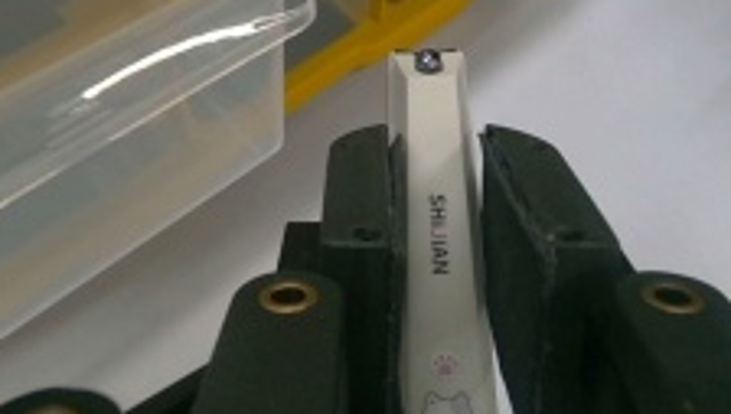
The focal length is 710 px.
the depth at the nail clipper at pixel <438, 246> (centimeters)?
That's 9.1 cm.
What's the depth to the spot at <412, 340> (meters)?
Looks like 0.086 m.
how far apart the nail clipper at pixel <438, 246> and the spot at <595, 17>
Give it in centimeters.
It's about 36.7 cm.
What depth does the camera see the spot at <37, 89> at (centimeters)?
It's roughly 12.1 cm from the lens.
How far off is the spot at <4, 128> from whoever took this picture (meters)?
Around 0.120 m.
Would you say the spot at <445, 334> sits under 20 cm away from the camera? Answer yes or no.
yes
